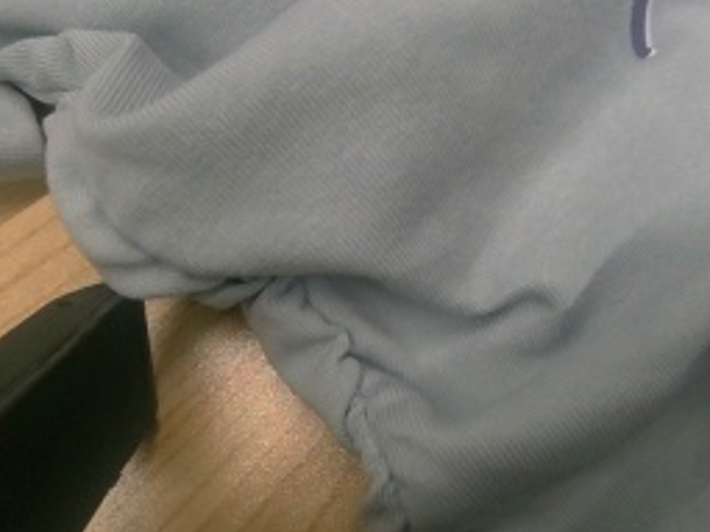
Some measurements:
(1) How far away from the viewer does the T-shirt at x=510, y=207 sit in cm? Roughly is fine. Answer in a sentence.
Solution: The camera is separated from the T-shirt at x=510, y=207 by 9 cm.
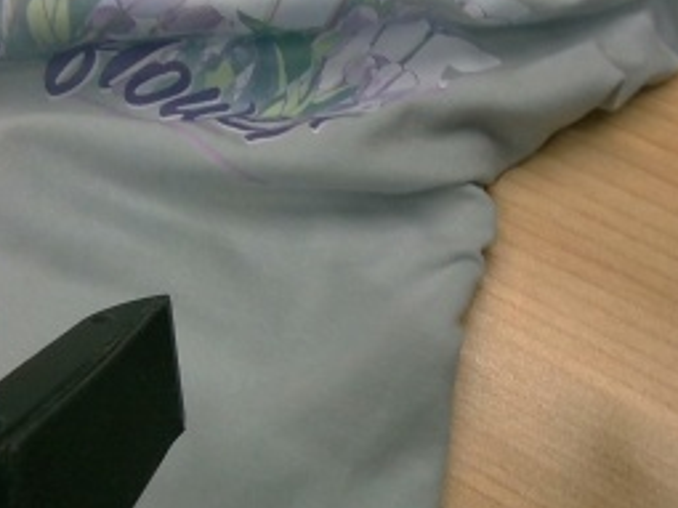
(2) How far away from the viewer does the table at x=663, y=304 sit in cm? Roughly is fine. Answer in a sentence.
Solution: The camera is separated from the table at x=663, y=304 by 13 cm.
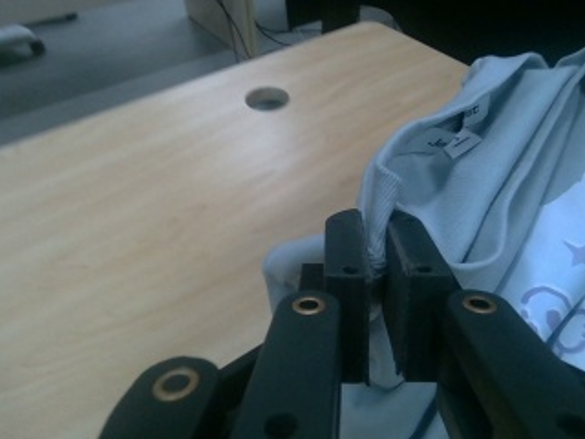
(3) How far away from the viewer does the point at x=128, y=119 sit in cm? Roughly is fine. Answer in a sentence.
Solution: The camera is separated from the point at x=128, y=119 by 43 cm.
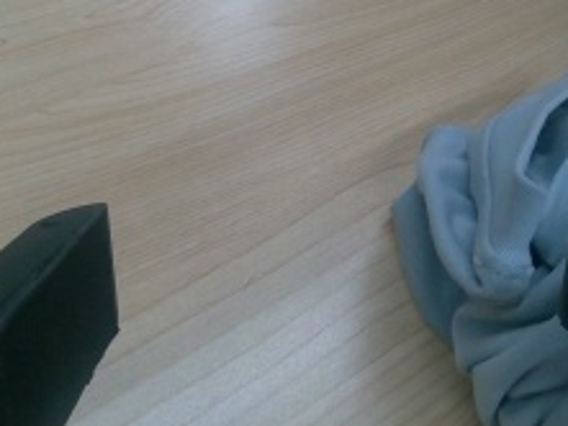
(4) How far away from the viewer does the point at x=152, y=417 sit in cm? Roughly is fine. Answer in a sentence.
Solution: The camera is separated from the point at x=152, y=417 by 17 cm.
